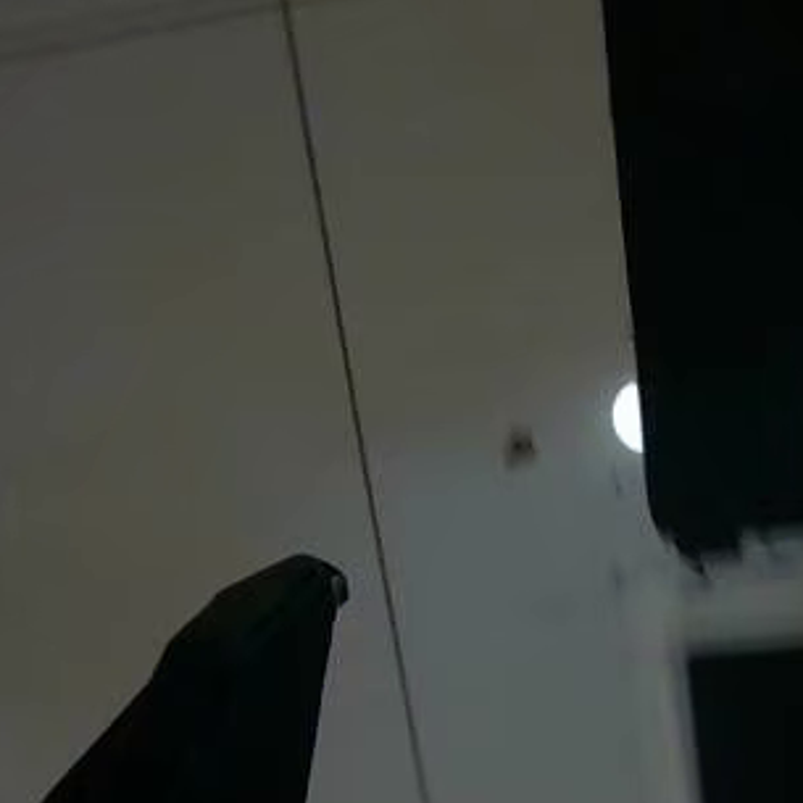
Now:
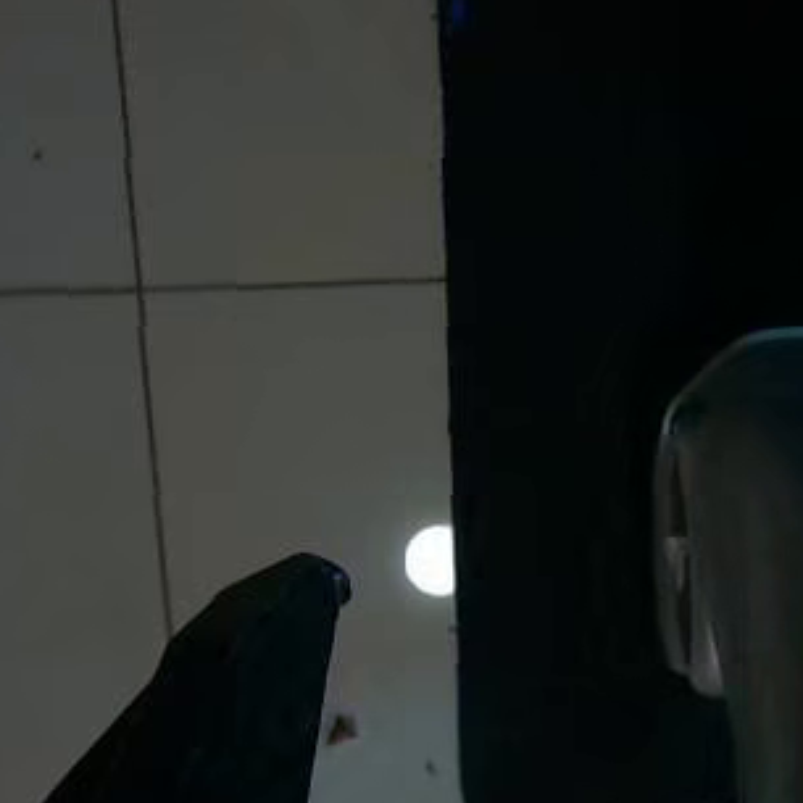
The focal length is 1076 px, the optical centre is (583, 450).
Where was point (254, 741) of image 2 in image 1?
on the gripper
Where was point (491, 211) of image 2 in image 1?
out of view
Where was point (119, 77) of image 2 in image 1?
out of view
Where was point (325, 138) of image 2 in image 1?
out of view
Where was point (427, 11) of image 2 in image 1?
out of view
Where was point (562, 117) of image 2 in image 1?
out of view
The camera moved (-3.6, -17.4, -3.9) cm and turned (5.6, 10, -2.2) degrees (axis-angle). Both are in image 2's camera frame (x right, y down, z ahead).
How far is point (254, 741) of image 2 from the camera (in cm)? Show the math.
Match in image 1: it moves with the camera, so can't triangulate
Estimated depth ~ 8.7 cm
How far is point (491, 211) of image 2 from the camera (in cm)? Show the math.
Match in image 1: out of view, so can't triangulate
Estimated depth ~ 56.9 cm
